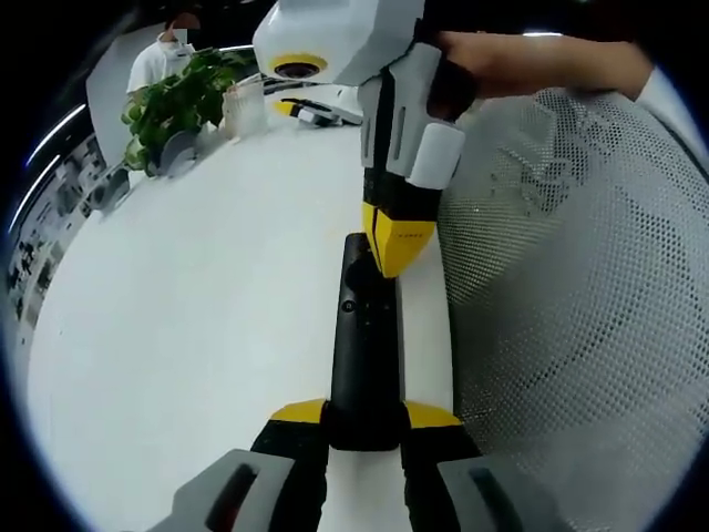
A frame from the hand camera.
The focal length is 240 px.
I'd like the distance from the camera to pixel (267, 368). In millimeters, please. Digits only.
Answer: 133
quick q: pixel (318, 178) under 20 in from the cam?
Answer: yes
